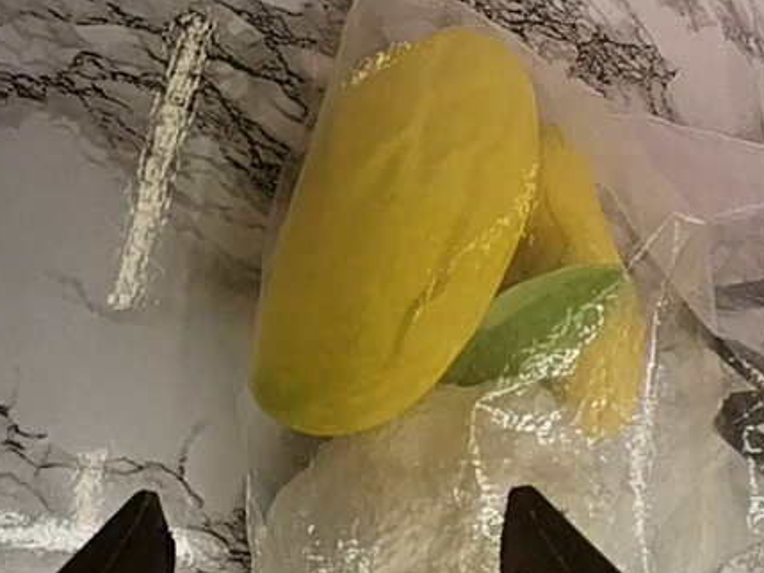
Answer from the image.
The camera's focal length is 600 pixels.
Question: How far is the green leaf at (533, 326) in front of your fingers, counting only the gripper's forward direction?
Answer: 2.6 in

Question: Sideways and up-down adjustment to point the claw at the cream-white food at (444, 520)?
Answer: Right: 1.1 in, down: 1.6 in

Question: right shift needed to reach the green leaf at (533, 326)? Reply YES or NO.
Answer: YES

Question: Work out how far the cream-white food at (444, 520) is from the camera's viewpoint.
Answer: 5.3 in

